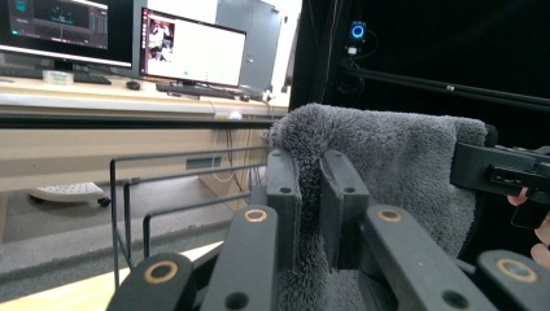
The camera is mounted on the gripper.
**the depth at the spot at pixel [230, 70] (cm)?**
about 184.2 centimetres

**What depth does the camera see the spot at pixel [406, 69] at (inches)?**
about 50.6 inches

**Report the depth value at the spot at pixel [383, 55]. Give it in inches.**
about 54.0 inches

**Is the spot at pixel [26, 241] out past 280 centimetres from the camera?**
no

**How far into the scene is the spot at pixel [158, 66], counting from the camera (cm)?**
about 161.3 centimetres

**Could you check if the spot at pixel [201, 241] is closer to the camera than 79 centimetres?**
no

